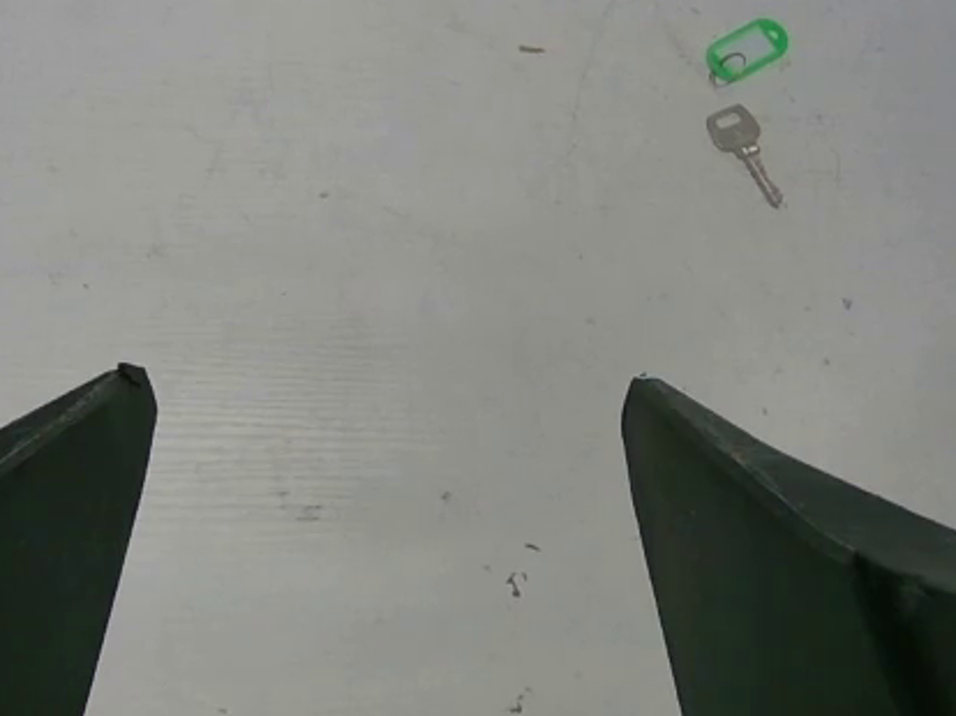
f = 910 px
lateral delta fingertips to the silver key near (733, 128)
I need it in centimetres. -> 15.2cm right
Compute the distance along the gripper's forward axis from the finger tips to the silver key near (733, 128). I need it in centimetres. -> 25.0cm
